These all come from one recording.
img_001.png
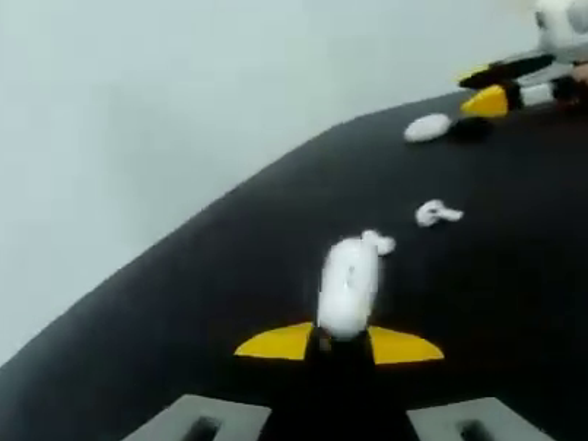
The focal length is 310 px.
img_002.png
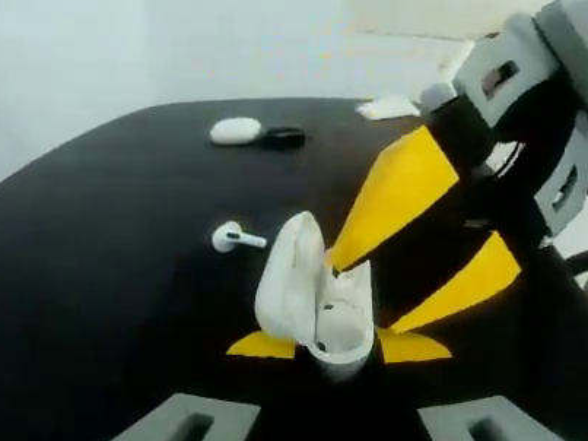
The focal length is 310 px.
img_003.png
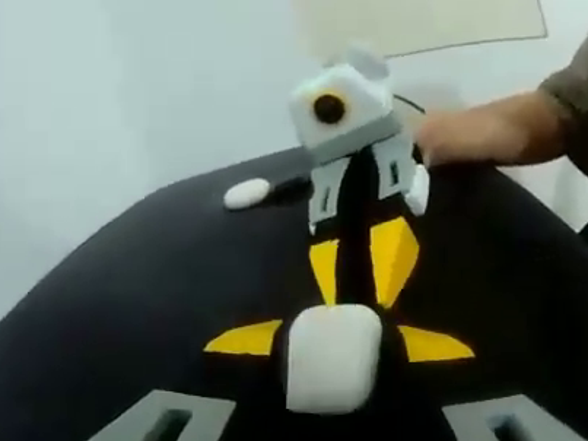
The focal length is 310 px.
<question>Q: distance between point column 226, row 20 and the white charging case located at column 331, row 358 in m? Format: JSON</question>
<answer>{"answer_m": 0.720}</answer>
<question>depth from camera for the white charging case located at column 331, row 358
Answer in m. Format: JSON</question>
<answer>{"answer_m": 0.093}</answer>
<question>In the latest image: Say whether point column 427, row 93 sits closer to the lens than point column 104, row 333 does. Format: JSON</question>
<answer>{"answer": false}</answer>
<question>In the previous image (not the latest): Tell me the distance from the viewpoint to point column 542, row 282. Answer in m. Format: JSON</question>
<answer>{"answer_m": 0.127}</answer>
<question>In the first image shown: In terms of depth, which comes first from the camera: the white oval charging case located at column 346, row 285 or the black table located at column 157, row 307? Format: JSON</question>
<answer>{"answer": "white oval charging case"}</answer>
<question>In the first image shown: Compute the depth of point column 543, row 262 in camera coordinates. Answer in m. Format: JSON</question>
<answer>{"answer_m": 0.116}</answer>
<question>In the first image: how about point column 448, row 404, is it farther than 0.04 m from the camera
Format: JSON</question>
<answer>{"answer": true}</answer>
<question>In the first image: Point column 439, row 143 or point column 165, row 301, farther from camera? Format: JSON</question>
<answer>{"answer": "point column 439, row 143"}</answer>
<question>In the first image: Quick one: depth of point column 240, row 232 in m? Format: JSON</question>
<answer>{"answer_m": 0.368}</answer>
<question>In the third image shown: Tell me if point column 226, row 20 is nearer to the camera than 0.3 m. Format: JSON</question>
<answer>{"answer": false}</answer>
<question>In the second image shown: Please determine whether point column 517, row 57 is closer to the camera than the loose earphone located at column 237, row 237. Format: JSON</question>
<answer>{"answer": true}</answer>
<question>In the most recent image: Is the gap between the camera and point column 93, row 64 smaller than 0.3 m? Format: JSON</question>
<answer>{"answer": false}</answer>
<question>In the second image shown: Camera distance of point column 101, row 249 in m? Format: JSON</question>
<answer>{"answer_m": 0.181}</answer>
